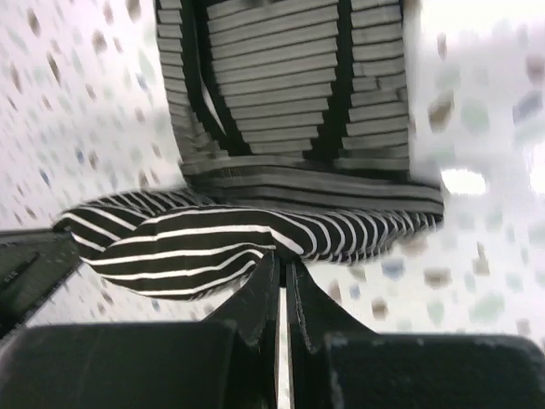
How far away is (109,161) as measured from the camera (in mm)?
396

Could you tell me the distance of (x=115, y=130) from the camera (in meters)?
0.374

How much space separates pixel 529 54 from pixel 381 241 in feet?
0.423

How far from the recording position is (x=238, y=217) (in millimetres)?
160

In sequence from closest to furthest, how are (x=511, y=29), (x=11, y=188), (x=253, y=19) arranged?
(x=511, y=29) → (x=253, y=19) → (x=11, y=188)

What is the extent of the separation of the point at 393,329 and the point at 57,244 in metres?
0.240

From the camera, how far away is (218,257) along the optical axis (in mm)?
167

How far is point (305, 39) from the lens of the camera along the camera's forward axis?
0.790 feet

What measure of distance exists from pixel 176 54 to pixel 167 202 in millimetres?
117

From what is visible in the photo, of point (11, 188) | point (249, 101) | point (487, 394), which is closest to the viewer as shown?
point (487, 394)

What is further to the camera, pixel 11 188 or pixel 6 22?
pixel 11 188

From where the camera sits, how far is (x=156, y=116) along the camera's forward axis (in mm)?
341

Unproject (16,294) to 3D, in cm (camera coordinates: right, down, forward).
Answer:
(-15.1, 5.3, 21.8)

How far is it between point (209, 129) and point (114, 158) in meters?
0.147

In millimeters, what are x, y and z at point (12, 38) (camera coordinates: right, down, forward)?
(-273, -174, 398)

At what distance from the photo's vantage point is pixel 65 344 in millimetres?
33

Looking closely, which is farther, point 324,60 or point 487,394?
point 324,60

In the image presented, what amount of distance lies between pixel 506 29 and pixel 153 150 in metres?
0.295

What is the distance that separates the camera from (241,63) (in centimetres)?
26.9

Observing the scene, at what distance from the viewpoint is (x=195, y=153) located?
316 mm

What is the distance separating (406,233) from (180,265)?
5.35 inches

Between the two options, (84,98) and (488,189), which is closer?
(488,189)

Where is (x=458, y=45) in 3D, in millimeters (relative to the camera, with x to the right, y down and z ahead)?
(107, -92, 207)
